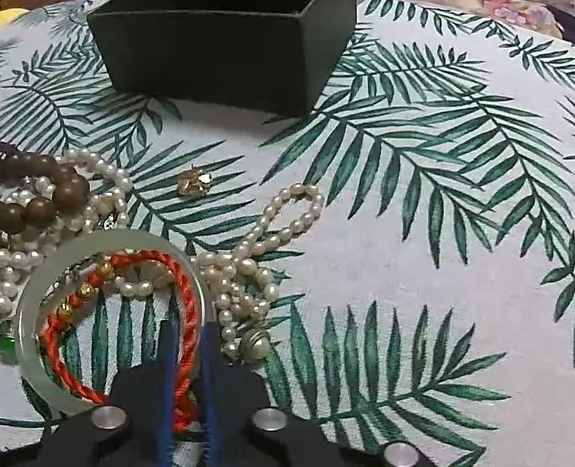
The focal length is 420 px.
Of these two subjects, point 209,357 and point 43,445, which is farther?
point 209,357

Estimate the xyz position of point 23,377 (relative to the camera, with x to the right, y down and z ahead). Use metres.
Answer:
(-0.093, 0.054, 0.125)

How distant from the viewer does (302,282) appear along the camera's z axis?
0.151 m

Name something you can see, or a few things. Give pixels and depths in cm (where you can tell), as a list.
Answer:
- pale jade bangle [33, 318]
- red cord bracelet [183, 291]
- brown wooden bead bracelet [26, 199]
- open black box [224, 45]: 18.8 cm

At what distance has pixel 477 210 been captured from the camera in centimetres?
16.9

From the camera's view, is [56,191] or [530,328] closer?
[530,328]

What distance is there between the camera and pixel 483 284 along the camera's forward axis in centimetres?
14.7

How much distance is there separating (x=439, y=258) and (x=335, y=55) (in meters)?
0.138

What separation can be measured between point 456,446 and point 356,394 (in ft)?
0.123

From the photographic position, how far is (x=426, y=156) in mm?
191

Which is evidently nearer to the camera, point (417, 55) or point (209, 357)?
point (209, 357)

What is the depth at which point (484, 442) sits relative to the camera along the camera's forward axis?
11.1 cm

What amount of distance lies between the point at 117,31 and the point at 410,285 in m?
0.193

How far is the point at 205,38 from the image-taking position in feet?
0.616

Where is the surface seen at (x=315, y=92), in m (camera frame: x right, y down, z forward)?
(0.016, -0.071, 0.207)

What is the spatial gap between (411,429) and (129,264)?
0.376 feet

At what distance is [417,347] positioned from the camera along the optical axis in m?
0.133

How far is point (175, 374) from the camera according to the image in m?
0.094
